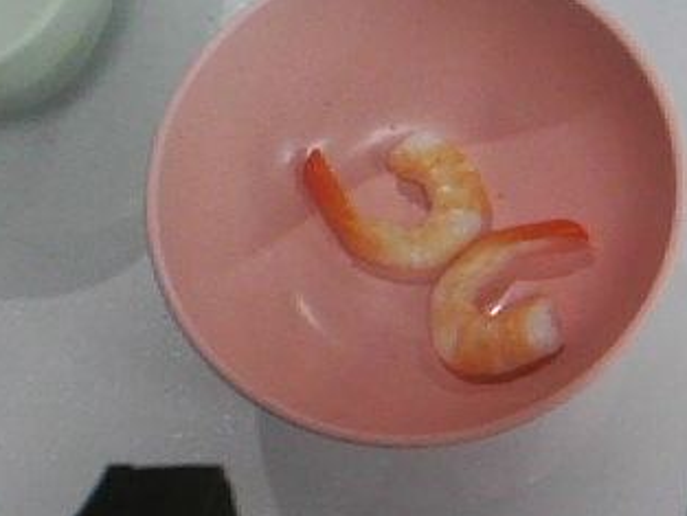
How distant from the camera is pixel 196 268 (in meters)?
0.28

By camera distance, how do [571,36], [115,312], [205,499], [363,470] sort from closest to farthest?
[205,499], [571,36], [363,470], [115,312]

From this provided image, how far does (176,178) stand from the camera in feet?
0.93

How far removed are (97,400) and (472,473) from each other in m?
0.11

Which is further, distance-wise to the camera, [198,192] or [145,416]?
[145,416]

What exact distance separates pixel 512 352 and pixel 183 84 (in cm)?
11.2

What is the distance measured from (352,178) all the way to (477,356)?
68mm

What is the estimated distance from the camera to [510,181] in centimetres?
31.5

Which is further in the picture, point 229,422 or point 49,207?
point 49,207

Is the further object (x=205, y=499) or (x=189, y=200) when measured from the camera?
(x=189, y=200)

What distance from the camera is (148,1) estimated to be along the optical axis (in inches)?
14.47

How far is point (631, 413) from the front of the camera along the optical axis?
300mm

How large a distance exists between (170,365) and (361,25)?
114mm

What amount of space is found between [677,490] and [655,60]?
0.13m

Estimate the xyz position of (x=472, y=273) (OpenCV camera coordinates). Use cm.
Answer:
(3.7, 0.4, 30.6)

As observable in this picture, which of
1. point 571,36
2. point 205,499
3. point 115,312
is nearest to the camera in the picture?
point 205,499

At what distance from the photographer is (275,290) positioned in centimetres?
30.9

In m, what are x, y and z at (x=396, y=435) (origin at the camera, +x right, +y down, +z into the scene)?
(0.012, 0.041, 0.251)

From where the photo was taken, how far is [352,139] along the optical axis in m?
0.32

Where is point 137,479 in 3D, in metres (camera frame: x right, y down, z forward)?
(-0.019, 0.021, 0.106)

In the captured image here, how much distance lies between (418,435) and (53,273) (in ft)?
0.47

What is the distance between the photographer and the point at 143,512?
10.1 centimetres

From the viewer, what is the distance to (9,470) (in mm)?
320
